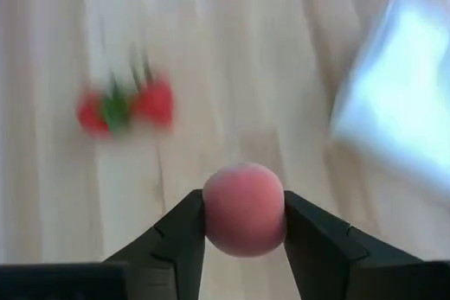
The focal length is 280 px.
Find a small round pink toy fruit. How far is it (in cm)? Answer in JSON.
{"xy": [243, 210], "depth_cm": 8.8}
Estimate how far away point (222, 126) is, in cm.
20.8
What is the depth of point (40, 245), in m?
0.193
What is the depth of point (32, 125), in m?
0.209
